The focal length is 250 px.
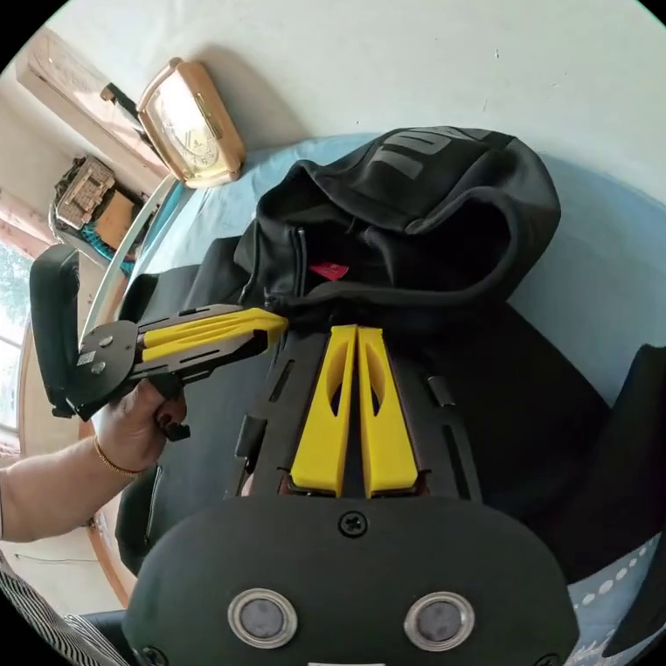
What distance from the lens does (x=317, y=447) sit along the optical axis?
0.067 meters

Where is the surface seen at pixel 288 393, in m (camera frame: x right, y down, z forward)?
(-0.015, 0.021, 0.084)

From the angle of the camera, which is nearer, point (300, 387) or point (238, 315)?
point (300, 387)

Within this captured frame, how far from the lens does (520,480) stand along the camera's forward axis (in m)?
0.116

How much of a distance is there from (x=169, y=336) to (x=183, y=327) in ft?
0.040

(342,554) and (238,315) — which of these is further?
(238,315)

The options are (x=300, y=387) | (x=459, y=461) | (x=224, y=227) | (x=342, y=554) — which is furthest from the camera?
(x=224, y=227)

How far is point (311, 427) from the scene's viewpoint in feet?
0.239

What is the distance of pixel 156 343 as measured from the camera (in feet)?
0.504

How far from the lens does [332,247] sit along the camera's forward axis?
22.7 centimetres

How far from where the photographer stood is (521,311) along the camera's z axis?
153 mm

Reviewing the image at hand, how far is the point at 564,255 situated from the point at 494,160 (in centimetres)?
9.9

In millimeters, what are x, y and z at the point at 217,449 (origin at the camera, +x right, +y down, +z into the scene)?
(-133, 130, 248)

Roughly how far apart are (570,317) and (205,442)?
1.250ft

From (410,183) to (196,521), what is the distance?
0.769 feet

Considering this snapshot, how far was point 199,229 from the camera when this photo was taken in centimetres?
45.8

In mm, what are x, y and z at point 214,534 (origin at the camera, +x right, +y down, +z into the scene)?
(-27, 44, 41)

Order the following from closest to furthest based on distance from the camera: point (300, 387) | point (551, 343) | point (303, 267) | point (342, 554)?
point (342, 554)
point (300, 387)
point (551, 343)
point (303, 267)

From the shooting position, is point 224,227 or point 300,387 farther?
point 224,227

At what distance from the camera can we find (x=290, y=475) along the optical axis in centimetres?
6.2

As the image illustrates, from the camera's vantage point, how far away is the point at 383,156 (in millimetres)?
195

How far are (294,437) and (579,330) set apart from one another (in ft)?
0.679

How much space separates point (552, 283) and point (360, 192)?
0.592 feet
